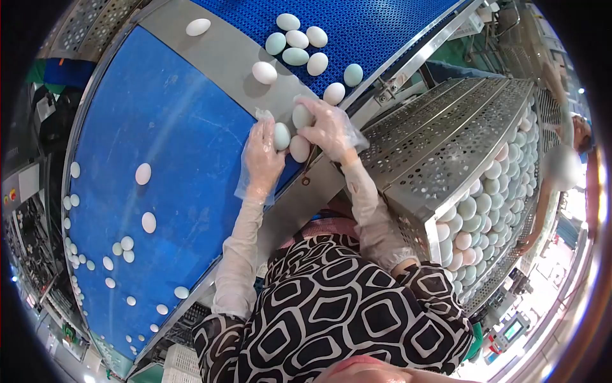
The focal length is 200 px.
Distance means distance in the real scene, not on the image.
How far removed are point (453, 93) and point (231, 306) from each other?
95.8 cm

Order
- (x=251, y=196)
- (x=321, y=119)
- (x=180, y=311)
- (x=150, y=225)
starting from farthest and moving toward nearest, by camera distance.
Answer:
(x=180, y=311), (x=150, y=225), (x=251, y=196), (x=321, y=119)

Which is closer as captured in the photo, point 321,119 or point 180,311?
point 321,119

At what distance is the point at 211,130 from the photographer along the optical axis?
1.326 ft

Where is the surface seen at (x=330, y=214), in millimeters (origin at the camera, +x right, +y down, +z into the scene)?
(83, 57, 566)

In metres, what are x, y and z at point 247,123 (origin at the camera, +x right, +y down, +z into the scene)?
(-0.124, -0.162, 0.414)

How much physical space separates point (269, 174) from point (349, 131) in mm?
180

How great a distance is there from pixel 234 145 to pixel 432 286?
47.5 centimetres

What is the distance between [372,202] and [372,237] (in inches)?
2.72

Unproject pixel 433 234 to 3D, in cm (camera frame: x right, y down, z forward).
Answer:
(21.6, 6.5, 26.4)

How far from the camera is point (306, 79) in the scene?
416 mm

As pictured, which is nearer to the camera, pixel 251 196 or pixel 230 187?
pixel 251 196

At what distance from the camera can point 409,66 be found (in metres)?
0.406

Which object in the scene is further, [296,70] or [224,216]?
[224,216]

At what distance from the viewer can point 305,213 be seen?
51.2 cm

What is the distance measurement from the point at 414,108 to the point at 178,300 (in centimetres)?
119.7

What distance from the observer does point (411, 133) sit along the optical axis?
0.473 m

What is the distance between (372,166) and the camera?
45.9 cm

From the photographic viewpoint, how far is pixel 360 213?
0.376 m

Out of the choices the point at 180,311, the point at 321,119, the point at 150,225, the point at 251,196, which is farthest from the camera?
the point at 180,311

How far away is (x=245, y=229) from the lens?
15.06 inches

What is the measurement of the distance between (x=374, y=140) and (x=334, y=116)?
11.77 inches

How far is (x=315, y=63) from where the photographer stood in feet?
1.226
